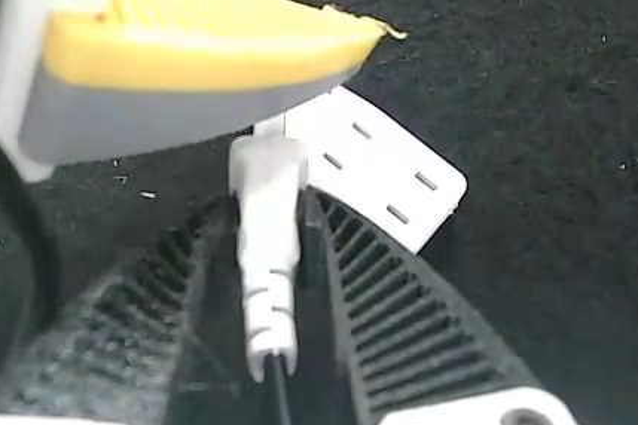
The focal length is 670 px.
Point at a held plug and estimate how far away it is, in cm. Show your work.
Position in the image: (263, 250)
Edge pixels: (237, 257), (299, 257)
Span in pixels = 299 − 237 = 62 px
True span ≈ 1.1 cm
Distance = focal length × true span ÷ span in pixels = 670 × 1.1 ÷ 62 = 11.9 cm
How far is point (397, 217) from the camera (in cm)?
16.8
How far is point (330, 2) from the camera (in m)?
0.222
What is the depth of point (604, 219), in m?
0.188
